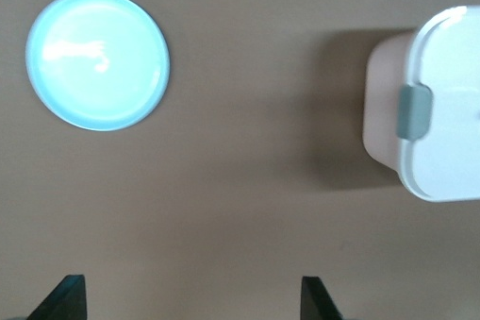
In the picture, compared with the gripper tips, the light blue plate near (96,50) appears higher.
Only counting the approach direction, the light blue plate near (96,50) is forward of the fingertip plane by 358 mm.
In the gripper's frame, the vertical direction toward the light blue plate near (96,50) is up.
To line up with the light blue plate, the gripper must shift left.
